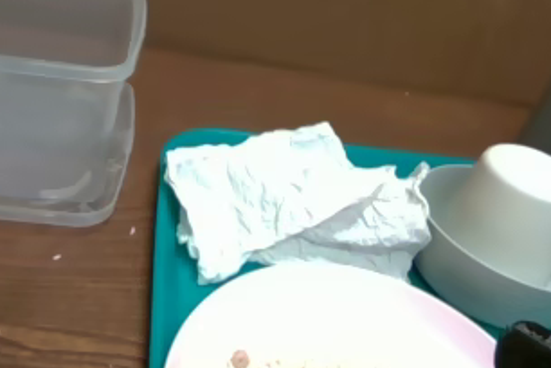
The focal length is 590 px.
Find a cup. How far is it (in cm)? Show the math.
Pixel: (512, 208)
Endpoints: (484, 261), (539, 152)
Span in the image = sqrt((539 - 484)**2 + (261 - 152)**2) = 122 px
Physical span ~ 7.3 cm
Depth = focal length * physical span / span in the image = 590 * 7.3 / 122 = 35.3 cm
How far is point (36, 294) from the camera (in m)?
0.304
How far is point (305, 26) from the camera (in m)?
0.607
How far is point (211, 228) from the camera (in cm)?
34.5
